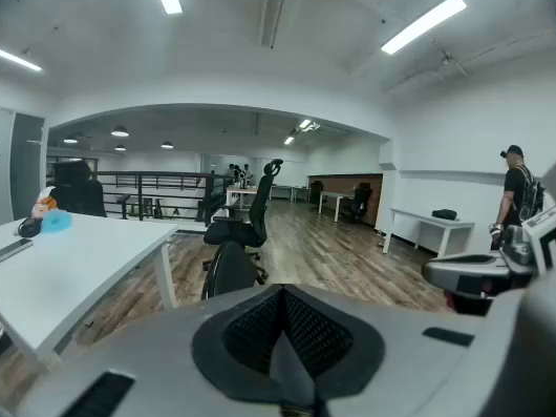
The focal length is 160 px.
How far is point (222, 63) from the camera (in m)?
2.24
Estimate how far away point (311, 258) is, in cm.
204.7
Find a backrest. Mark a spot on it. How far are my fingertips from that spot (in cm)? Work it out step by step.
Where the fingertips would meet: at (290, 277), depth ≈ 11.0 cm
Backrest: at (255, 213), depth ≈ 150.7 cm
Forward = object depth − fingertip depth = 150.7 − 11.0 = 139.7 cm
Right of the fingertips ≈ -24.1 cm
Down from the fingertips ≈ 2.9 cm
Straight-line distance = √(forward² + right² + down²) = √(139.7² + (-24.1)² + 2.9²) = 141.8 cm
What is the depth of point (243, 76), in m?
2.35
